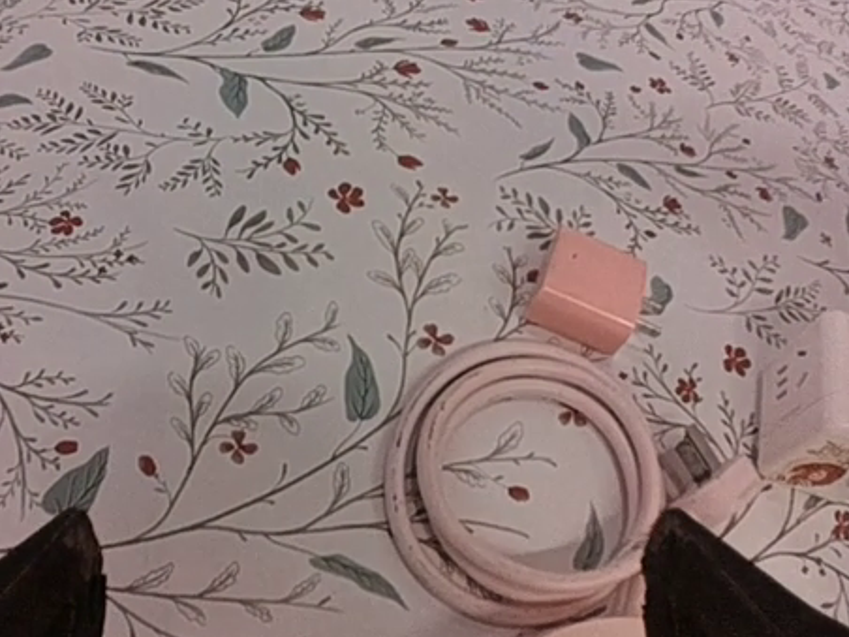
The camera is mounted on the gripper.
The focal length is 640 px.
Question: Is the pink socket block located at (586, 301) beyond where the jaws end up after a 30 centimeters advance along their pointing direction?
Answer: no

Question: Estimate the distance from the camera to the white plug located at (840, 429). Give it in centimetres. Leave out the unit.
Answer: 18.4

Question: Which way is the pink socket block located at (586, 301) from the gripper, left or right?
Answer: right

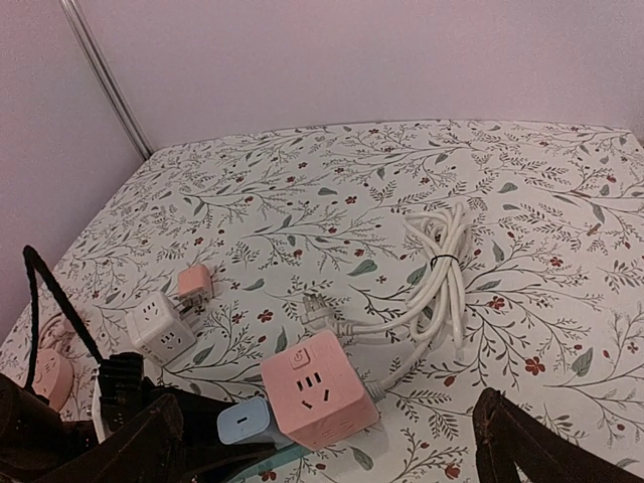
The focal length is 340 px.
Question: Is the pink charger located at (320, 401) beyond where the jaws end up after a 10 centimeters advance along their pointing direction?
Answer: no

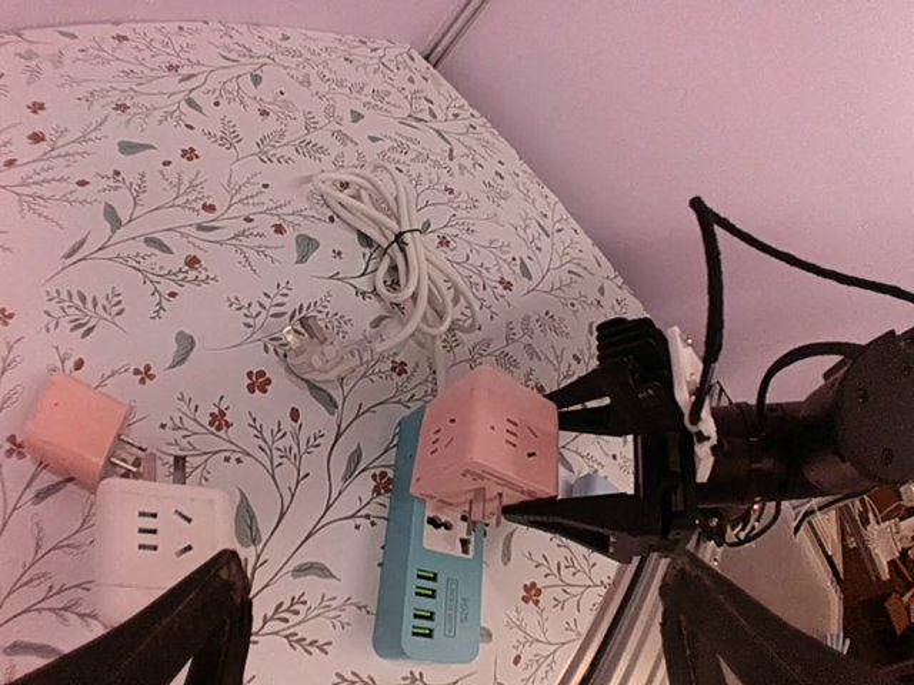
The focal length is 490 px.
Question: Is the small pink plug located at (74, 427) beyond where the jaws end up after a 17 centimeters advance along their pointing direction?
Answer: no

